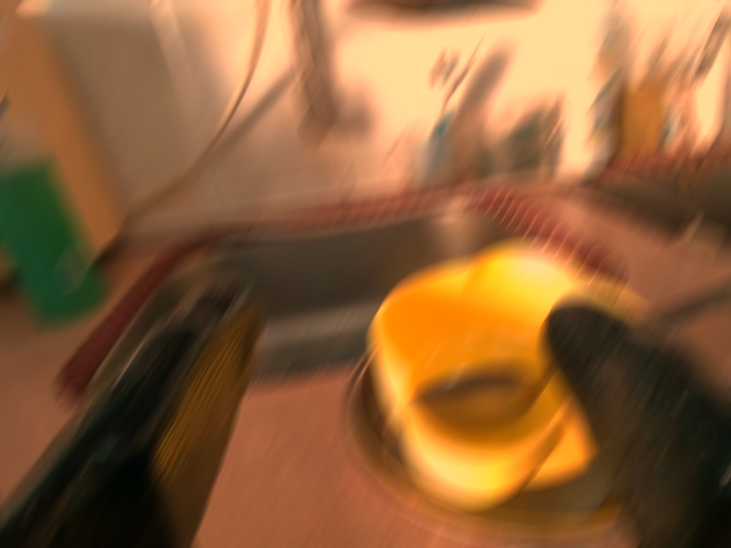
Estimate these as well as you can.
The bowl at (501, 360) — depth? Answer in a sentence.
The bowl at (501, 360) sits 22.7 centimetres from the camera.
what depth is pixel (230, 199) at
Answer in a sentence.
From where the picture was taken, pixel (230, 199) is about 64.4 centimetres away.
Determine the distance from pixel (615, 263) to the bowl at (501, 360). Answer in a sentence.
As the crow flies, pixel (615, 263) to the bowl at (501, 360) is 19.3 centimetres.
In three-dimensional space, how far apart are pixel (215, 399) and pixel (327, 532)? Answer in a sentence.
The direct distance between pixel (215, 399) and pixel (327, 532) works out to 14.5 centimetres.
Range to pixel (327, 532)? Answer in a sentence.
Relative to the camera, pixel (327, 532) sits at a depth of 19.0 centimetres.
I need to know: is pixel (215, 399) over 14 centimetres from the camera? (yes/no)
No
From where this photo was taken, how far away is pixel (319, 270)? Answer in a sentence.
From where the picture was taken, pixel (319, 270) is about 59.9 centimetres away.
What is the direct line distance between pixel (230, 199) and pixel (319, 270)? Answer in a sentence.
As the crow flies, pixel (230, 199) to pixel (319, 270) is 17.2 centimetres.
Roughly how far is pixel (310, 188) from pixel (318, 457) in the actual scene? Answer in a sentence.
Measured in 3D, the distance from pixel (310, 188) to pixel (318, 457) is 48.2 centimetres.
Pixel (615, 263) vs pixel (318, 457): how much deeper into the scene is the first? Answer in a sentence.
Depth-wise, pixel (615, 263) exceeds pixel (318, 457) by 13.6 centimetres.
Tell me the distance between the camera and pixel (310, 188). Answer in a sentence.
As far as I can tell, pixel (310, 188) is 65.4 centimetres from the camera.
